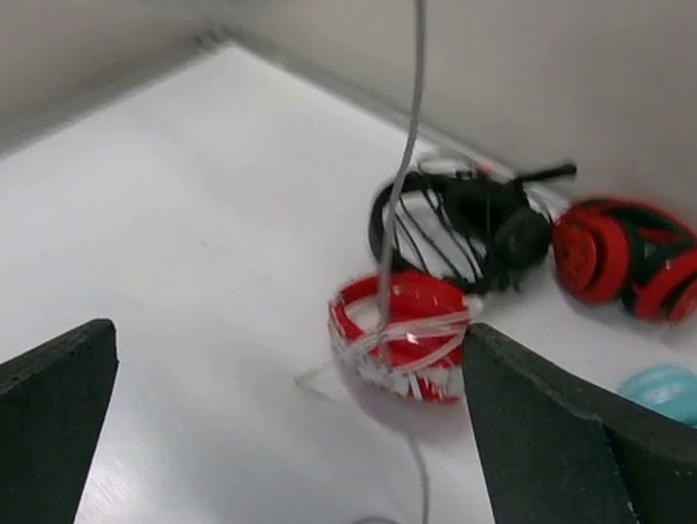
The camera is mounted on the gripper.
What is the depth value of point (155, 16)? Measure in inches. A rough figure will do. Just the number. 35
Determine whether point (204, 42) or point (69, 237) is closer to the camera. point (69, 237)
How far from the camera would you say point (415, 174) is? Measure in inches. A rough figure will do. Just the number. 27
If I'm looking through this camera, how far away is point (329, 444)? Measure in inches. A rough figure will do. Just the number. 20
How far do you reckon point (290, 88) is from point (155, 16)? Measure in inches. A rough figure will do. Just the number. 10
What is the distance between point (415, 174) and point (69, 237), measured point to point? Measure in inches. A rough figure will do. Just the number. 15
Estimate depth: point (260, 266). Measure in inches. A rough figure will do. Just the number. 25
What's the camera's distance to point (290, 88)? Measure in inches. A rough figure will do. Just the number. 34
